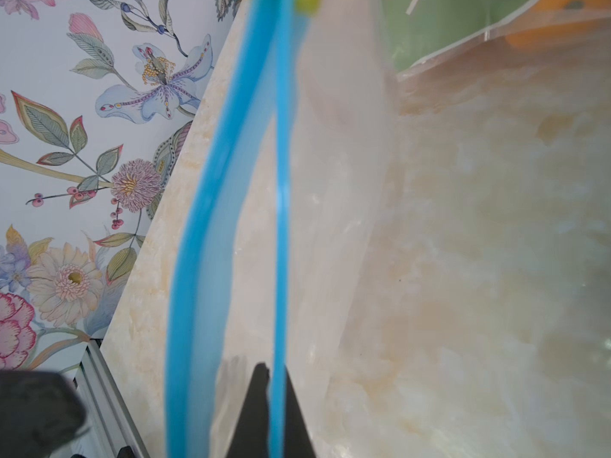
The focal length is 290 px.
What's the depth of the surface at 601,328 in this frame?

Approx. 179 mm.

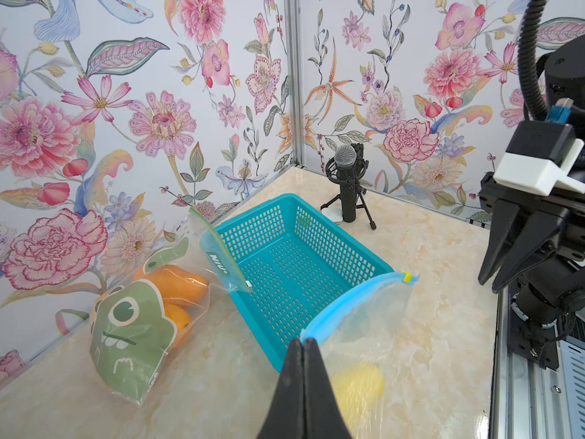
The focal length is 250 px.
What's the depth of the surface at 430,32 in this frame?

Approx. 588 mm.

